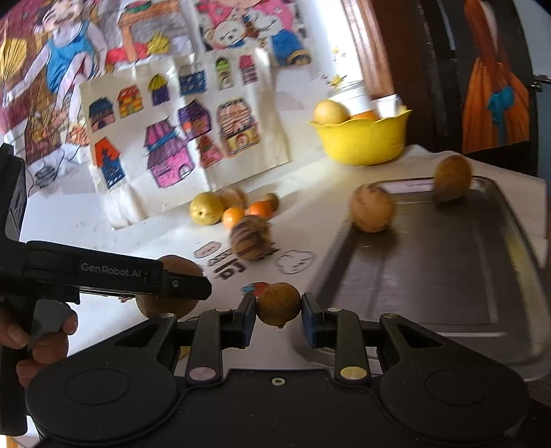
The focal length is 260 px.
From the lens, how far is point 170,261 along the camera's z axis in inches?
7.91

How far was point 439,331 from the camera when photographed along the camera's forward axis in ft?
0.484

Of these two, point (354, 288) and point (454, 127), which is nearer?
point (354, 288)

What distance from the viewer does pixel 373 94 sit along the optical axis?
1.656 feet

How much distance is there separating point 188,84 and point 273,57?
195 mm

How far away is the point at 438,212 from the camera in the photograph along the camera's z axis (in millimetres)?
271

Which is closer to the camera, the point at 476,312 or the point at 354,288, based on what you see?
the point at 476,312

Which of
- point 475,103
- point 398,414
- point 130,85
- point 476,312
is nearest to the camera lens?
point 398,414

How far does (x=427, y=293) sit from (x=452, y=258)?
53mm

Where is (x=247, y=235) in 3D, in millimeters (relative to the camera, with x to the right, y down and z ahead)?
(-32, -2, 267)

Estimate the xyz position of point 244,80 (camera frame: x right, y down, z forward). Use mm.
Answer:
(-65, -300, 423)

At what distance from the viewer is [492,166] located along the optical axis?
0.348 metres

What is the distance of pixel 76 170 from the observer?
1.012ft

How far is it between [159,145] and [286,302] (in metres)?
0.369

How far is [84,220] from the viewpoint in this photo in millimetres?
340

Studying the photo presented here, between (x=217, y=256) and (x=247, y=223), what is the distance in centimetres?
7.7

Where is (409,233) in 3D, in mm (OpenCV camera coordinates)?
(143, -5, 256)

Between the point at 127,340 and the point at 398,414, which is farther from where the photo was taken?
the point at 127,340

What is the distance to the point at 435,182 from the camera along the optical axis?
0.275m

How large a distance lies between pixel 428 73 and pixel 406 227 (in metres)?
0.602

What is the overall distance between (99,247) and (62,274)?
337 mm

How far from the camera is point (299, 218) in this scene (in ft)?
1.173

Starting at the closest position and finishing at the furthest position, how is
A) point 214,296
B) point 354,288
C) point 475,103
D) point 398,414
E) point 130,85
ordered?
point 398,414 < point 354,288 < point 214,296 < point 130,85 < point 475,103
